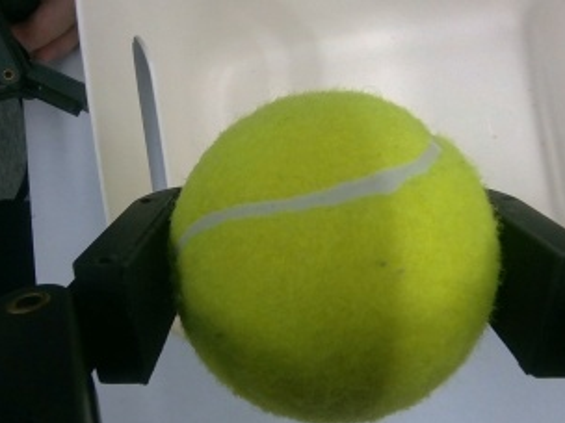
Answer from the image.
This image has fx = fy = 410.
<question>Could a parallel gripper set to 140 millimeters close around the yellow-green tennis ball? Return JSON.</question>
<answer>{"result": true}</answer>
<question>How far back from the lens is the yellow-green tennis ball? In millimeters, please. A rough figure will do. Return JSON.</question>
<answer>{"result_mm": 66}</answer>
